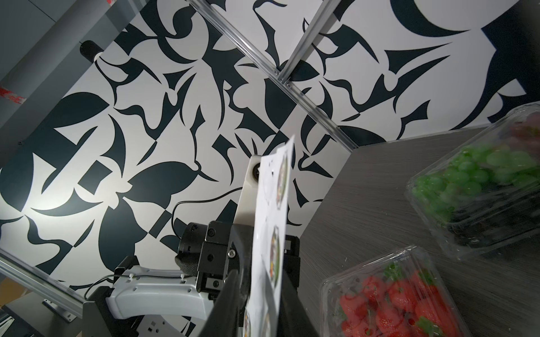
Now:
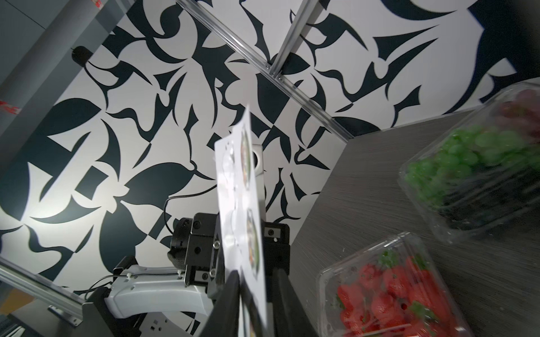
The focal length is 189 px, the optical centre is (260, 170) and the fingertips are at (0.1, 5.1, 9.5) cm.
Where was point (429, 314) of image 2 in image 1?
[437, 330]
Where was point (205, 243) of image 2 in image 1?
[218, 251]
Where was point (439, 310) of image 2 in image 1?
[447, 327]
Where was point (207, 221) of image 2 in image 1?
[222, 229]
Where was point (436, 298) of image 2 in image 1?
[444, 314]
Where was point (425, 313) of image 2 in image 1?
[434, 330]
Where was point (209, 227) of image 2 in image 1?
[223, 236]
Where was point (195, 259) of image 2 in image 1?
[207, 266]
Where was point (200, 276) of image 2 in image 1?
[211, 283]
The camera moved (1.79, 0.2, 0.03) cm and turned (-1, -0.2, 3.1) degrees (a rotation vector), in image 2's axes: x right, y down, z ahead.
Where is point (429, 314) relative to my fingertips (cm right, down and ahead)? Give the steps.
In image 1: (437, 330)
Lens distortion: small
Corrected for the turn = (437, 330) rotated by (1, 0.2, -3.1) degrees = (444, 315)
Disparity in x = 444 - 429 = 15 px
Pixels from centre = 444 - 260 = 184 px
Depth = (focal length · move right - pixels from centre · move ahead) / disparity = (189 · 1.79 - 184 · 0.03) / 15 = (338.31 - 5.52) / 15 = 332.79 / 15 = 22.2 cm
Right of the camera ≈ 20.0 cm
Down from the camera ≈ 15.9 cm
Offset = (right, down, depth) - fingertips = (20.0, 15.9, 22.2) - (0.1, 5.1, 9.5) = (19.9, 10.8, 12.7) cm
Between the fingers? no
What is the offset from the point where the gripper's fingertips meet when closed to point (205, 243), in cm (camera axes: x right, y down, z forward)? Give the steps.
In image 1: (218, 251)
Lens distortion: small
Corrected for the turn = (218, 251) rotated by (1, 0.2, -3.1) degrees = (223, 249)
Disparity in x = 223 - 205 = 18 px
Pixels from centre = 223 - 260 = -37 px
Depth = (focal length · move right - pixels from centre · move ahead) / disparity = (189 · 1.79 - (-37) · 0.03) / 18 = (338.31 - (-1.11)) / 18 = 339.42 / 18 = 18.9 cm
Right of the camera ≈ -5.4 cm
Down from the camera ≈ 6.8 cm
Offset = (right, down, depth) - fingertips = (-5.4, 6.8, 18.9) - (0.1, 5.1, 9.5) = (-5.5, 1.7, 9.4) cm
Between the fingers? no
